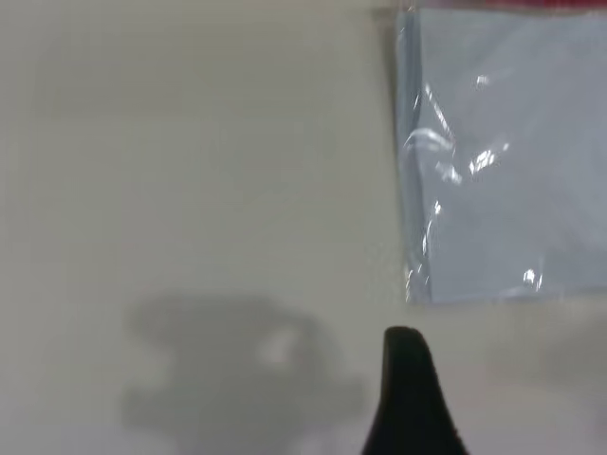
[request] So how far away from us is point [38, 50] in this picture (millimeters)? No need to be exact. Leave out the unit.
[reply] 427
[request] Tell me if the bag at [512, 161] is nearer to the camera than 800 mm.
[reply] yes
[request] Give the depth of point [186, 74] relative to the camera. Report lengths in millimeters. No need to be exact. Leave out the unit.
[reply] 436
